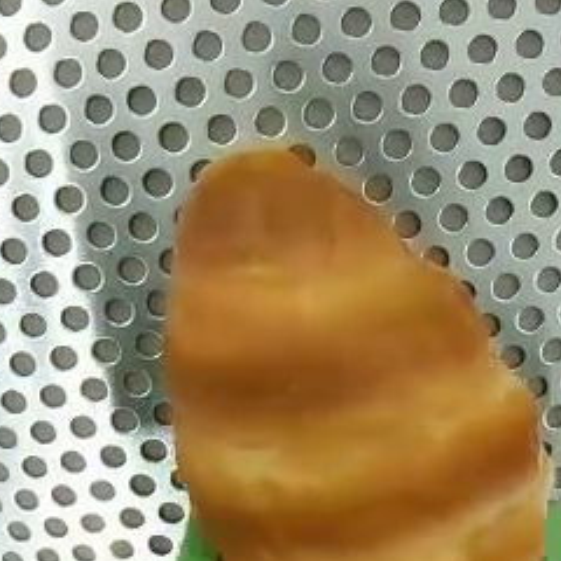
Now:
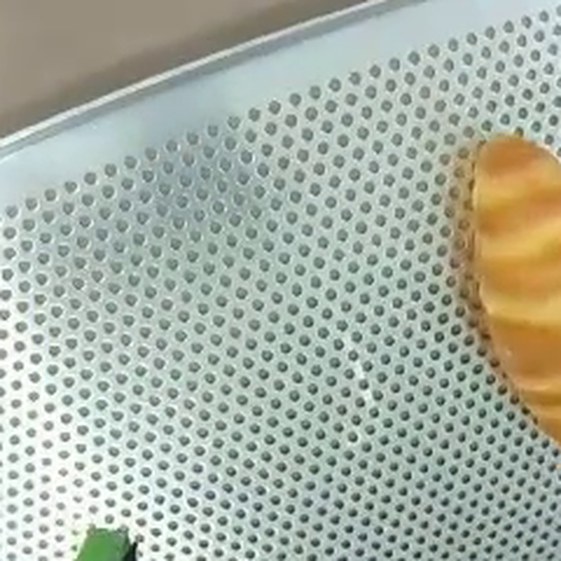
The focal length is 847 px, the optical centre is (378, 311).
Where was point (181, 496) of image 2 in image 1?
out of view
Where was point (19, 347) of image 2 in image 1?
[58, 244]
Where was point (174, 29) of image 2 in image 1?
out of view
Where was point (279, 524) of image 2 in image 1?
out of view
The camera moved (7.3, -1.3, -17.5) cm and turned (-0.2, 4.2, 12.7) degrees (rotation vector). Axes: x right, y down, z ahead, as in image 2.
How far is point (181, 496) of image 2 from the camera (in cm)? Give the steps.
In image 1: out of view, so can't triangulate
Depth ≈ 34.4 cm
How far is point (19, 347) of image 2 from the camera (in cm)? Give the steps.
In image 1: (58, 244)
Lens distortion: too large to triangulate
Depth ≈ 30.9 cm
